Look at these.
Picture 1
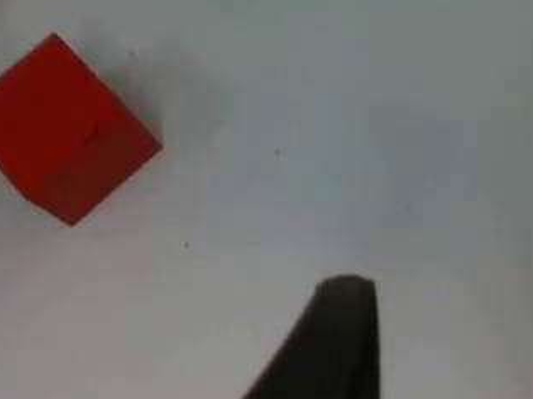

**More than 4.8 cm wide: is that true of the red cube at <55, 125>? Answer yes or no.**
Yes.

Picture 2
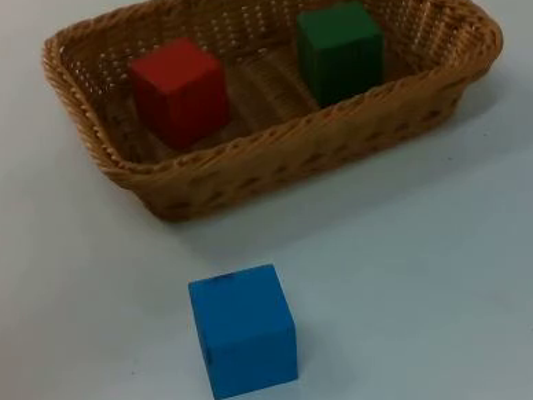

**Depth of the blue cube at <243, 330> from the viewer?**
The blue cube at <243, 330> sits about 44.1 cm away.

